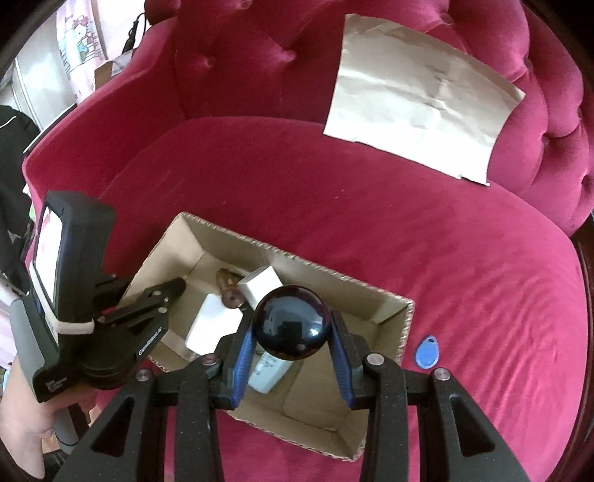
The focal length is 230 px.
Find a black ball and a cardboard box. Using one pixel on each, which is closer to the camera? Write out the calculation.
Black ball: pixel (291, 320), depth: about 9.7 cm
Cardboard box: pixel (304, 410), depth: about 16.5 cm
Depths: 9.7 < 16.5
Answer: black ball
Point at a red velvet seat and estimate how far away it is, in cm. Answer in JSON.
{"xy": [485, 263], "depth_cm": 21.9}
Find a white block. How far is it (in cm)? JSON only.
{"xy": [258, 283], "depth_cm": 18.4}
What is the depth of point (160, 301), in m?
0.167
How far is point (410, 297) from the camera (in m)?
0.212
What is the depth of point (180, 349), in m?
0.193
